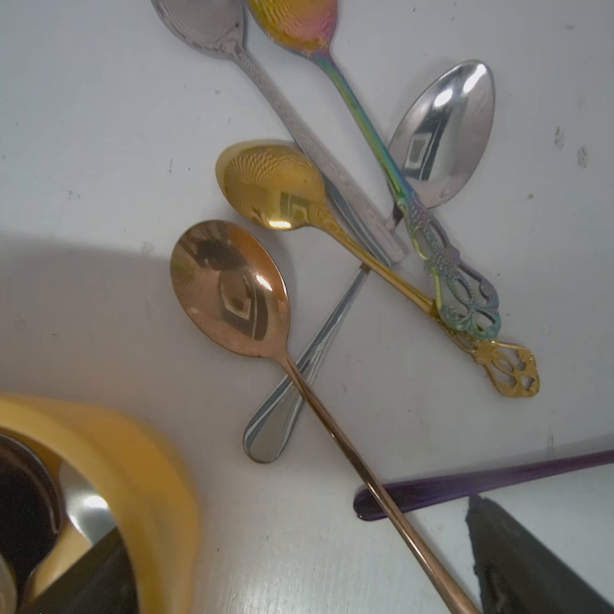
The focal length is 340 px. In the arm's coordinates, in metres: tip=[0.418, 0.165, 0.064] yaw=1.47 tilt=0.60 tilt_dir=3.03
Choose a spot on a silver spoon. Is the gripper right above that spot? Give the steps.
Silver spoon: at (206, 24)
Going straight down, the gripper lands at: (294, 465)
Offset right in the image ≈ -0.041 m
Offset up in the image ≈ 0.188 m
Image right, in the arm's axes = (cos(yaw), sin(yaw)) = (cos(1.47), sin(1.47)) = (0.101, 0.995)
Image up, in the arm's axes = (-sin(yaw), cos(yaw)) = (-0.995, 0.101)
Move = offset right × image right + offset up × image up = -0.041 × (0.101, 0.995) + 0.188 × (-0.995, 0.101) = (-0.191, -0.022) m
Goal = tip + move = (0.418, 0.165) + (-0.191, -0.022) = (0.227, 0.143) m
Distance to move = √((-0.191)² + (-0.022)²) = 0.192 m
Lined up (within 0.02 m)? 0.192 ≥ 0.02, so no
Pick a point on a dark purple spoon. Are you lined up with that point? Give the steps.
Dark purple spoon: at (414, 493)
Going straight down, the gripper lands at: (294, 465)
Offset right in the image ≈ 0.050 m
Offset up in the image ≈ -0.010 m
Image right, in the arm's axes = (cos(yaw), sin(yaw)) = (cos(1.47), sin(1.47)) = (0.101, 0.995)
Image up, in the arm's axes = (-sin(yaw), cos(yaw)) = (-0.995, 0.101)
Move = offset right × image right + offset up × image up = 0.050 × (0.101, 0.995) + (-0.010) × (-0.995, 0.101) = (0.015, 0.049) m
Goal = tip + move = (0.418, 0.165) + (0.015, 0.049) = (0.433, 0.214) m
Distance to move = √(0.015² + 0.049²) = 0.051 m
Lined up (within 0.02 m)? 0.051 ≥ 0.02, so no
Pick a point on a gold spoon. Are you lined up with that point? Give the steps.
Gold spoon: at (271, 182)
Going straight down, the gripper lands at: (294, 465)
Offset right in the image ≈ -0.010 m
Offset up in the image ≈ 0.112 m
Image right, in the arm's axes = (cos(yaw), sin(yaw)) = (cos(1.47), sin(1.47)) = (0.101, 0.995)
Image up, in the arm's axes = (-sin(yaw), cos(yaw)) = (-0.995, 0.101)
Move = offset right × image right + offset up × image up = -0.010 × (0.101, 0.995) + 0.112 × (-0.995, 0.101) = (-0.112, 0.001) m
Goal = tip + move = (0.418, 0.165) + (-0.112, 0.001) = (0.306, 0.166) m
Distance to move = √((-0.112)² + 0.001²) = 0.112 m
Lined up (within 0.02 m)? 0.112 ≥ 0.02, so no
